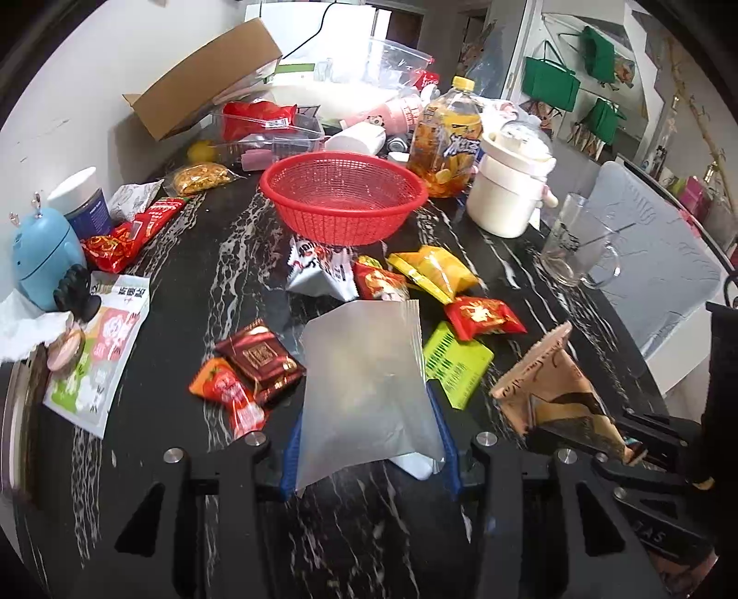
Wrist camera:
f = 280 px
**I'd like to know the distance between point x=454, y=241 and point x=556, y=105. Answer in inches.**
81.0

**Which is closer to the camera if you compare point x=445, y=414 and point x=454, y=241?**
point x=445, y=414

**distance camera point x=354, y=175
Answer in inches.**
13.7

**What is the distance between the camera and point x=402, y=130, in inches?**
20.2

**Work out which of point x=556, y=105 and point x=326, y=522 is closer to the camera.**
point x=326, y=522

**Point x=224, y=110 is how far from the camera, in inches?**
13.9

